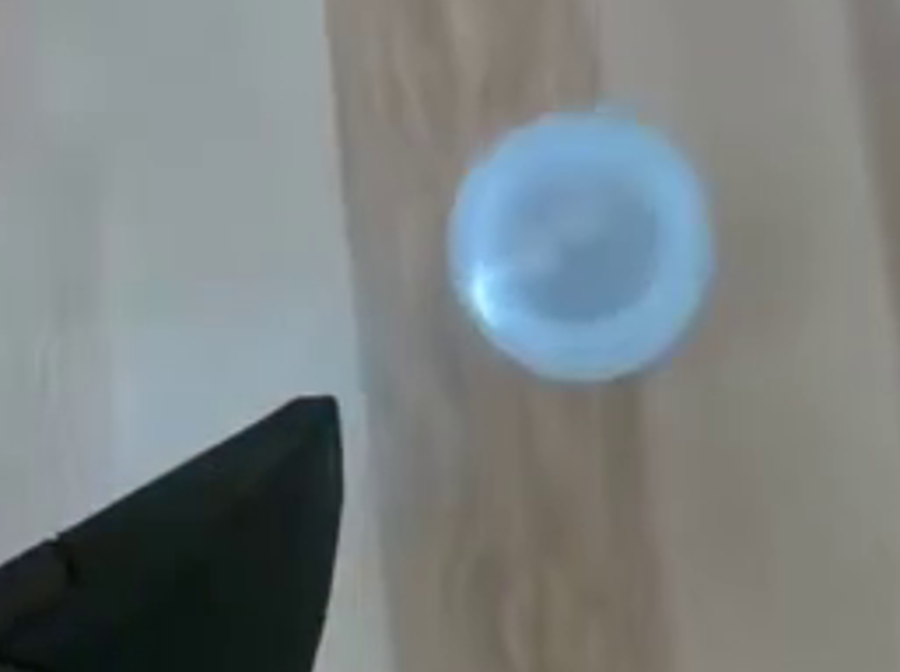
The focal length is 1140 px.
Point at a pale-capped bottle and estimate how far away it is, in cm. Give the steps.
Position in the image: (583, 246)
Opposite edges: (581, 113), (581, 379)
Size in pixels = 379 - 113 = 266 px
Physical size: about 3.1 cm
Distance from the camera = focal length * physical size / size in pixels = 1140 * 3.1 / 266 = 13.3 cm
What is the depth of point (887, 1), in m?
0.195
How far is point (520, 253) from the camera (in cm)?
13.4
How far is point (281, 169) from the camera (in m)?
0.198
